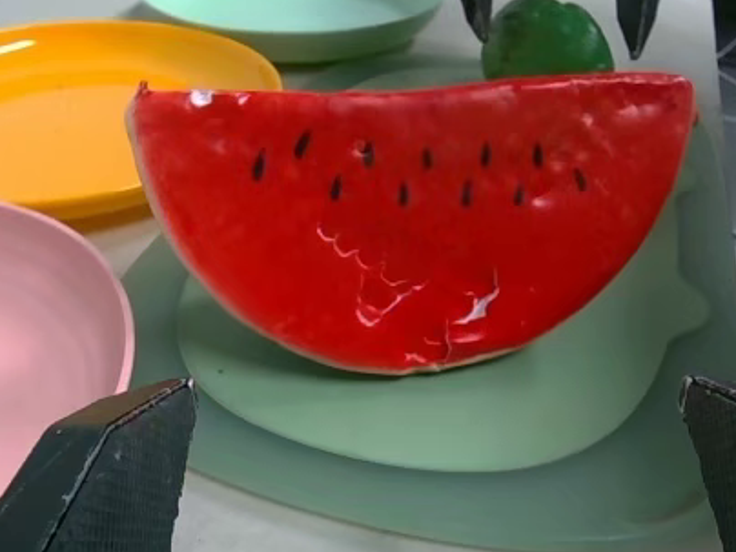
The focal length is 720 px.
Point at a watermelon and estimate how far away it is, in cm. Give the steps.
Pixel: (394, 232)
Endpoints: (166, 233), (654, 219)
Size in the image = √((654 − 166)² + (233 − 219)²) = 488 px
True size ≈ 13.4 cm
Depth = focal length × true size / size in the image = 720 × 13.4 / 488 = 19.8 cm
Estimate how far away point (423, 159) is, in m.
0.19
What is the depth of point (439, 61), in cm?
40.7
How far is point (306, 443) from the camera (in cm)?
19.3
